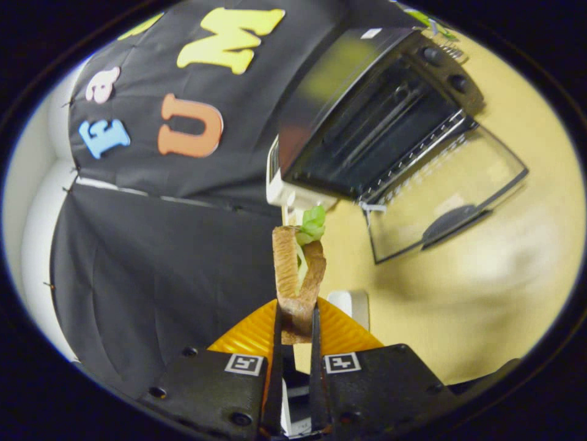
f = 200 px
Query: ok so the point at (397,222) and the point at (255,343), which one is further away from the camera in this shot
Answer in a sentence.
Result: The farther one is the point at (397,222).
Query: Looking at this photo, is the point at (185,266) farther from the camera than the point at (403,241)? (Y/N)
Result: Y
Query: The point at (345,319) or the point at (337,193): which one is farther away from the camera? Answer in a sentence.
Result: The point at (337,193) lies farther out.
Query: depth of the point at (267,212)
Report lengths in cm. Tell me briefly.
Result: About 95 cm from the camera.
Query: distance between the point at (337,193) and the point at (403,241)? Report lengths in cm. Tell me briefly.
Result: Around 16 cm.
